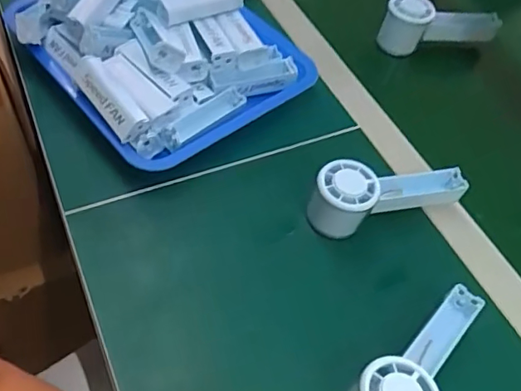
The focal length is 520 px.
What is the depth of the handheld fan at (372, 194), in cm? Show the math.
Opposite edges: (307, 220), (460, 170)
Actual span: about 15.9 cm
Span in pixels = sqrt((460 - 307)^2 + (220 - 170)^2) = 161 px
Distance from the camera = focal length * actual span / span in pixels = 520 * 15.9 / 161 = 51.4 cm
